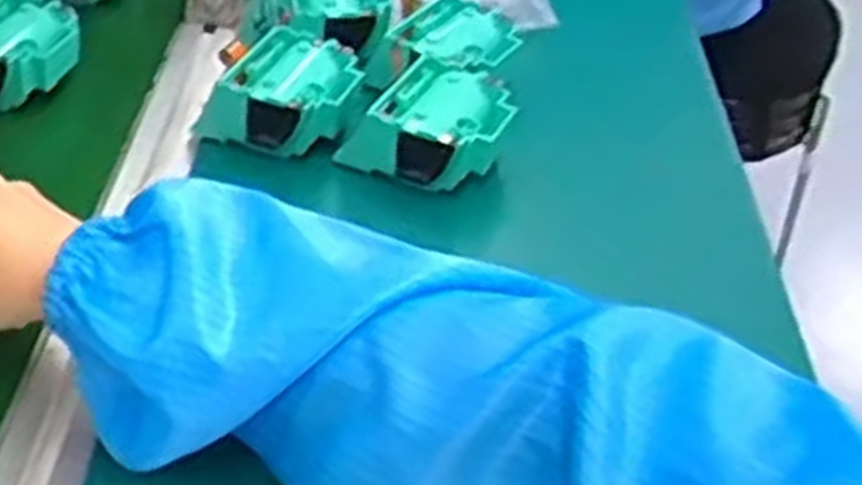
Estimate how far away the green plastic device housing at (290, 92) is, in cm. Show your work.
Edge pixels: (216, 81), (350, 121)
Actual size ≈ 7.7 cm
Size in the image = √((350 − 216)² + (121 − 81)²) = 140 px
Focal length ≈ 1170 px
Depth = focal length × actual size / size in the image = 1170 × 7.7 / 140 = 64.3 cm
